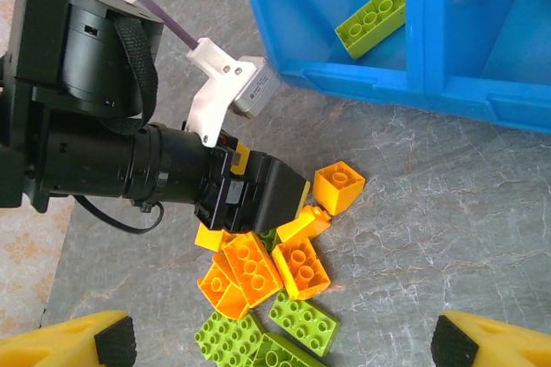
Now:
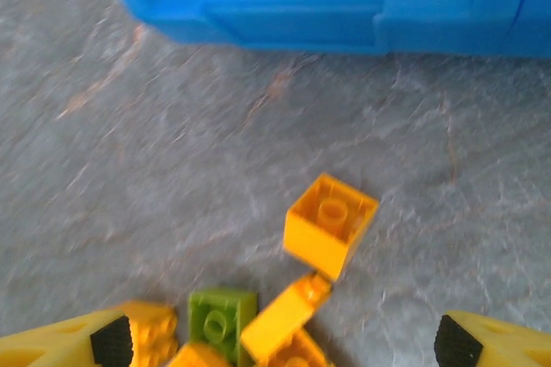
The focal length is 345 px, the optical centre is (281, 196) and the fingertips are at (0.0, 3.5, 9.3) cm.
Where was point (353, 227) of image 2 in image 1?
[348, 187]
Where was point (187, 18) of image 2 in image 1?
[295, 74]
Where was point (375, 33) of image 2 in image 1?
[376, 93]
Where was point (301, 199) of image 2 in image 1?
[325, 168]
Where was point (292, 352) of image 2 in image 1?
[299, 248]
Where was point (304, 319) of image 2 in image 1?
[309, 225]
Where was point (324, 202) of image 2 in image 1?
[337, 173]
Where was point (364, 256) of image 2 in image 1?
[354, 209]
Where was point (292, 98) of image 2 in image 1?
[338, 122]
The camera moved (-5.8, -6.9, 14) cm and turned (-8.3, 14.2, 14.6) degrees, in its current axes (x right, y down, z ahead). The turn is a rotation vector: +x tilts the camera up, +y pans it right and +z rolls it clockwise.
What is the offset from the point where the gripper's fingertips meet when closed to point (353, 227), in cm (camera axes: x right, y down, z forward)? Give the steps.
In image 1: (348, 187)
Lens distortion: small
With the camera's turn undone = (348, 187) rotated by (8.3, -14.2, -14.6) degrees = (252, 131)
Shift in x = 252 - 353 = -101 px
Pixels from centre = 252 - 281 = -29 px
Depth = (focal length × move right - pixels from centre × move ahead) / shift = (345 × (-5.8) - (-29) × 14) / (-101) = (-2001 - (-406)) / (-101) = -1595 / (-101) = 15.8 cm
Right of the camera = (x - centre x) × depth / focal length = (353 - 281) × 15.8 / 345 = 3.3 cm
Down from the camera = (y - centre y) × depth / focal length = (227 - 196) × 15.8 / 345 = 1.4 cm
From the fingertips = (right, down, depth) - fingertips = (3.3, 1.4, 15.8) - (0.0, 3.5, 9.3) = (3.3, -2.1, 6.5) cm
Between the fingers? no
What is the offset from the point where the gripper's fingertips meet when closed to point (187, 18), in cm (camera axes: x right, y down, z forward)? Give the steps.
In image 1: (295, 74)
Lens distortion: small, but the point shifts too little to triangulate reliably
Depth by eye ≈ 14.5 cm
Right of the camera = (x - centre x) × depth / focal length = (187 - 281) × 14.5 / 345 = -4.0 cm
Down from the camera = (y - centre y) × depth / focal length = (18 - 196) × 14.5 / 345 = -7.5 cm
From the fingertips = (right, down, depth) - fingertips = (-4.0, -7.5, 14.5) - (0.0, 3.5, 9.3) = (-4.0, -11.0, 5.2) cm
Between the fingers? no
